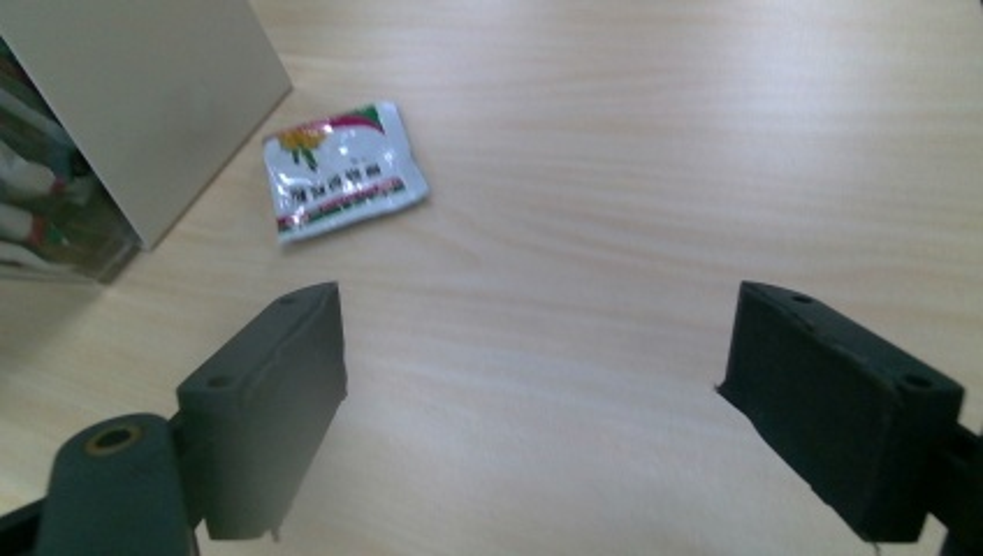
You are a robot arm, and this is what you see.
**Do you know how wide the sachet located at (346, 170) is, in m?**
0.067 meters

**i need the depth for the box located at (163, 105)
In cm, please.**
22.6 centimeters

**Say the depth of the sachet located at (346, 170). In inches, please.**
9.2 inches

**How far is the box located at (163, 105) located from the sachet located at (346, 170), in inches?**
3.4 inches

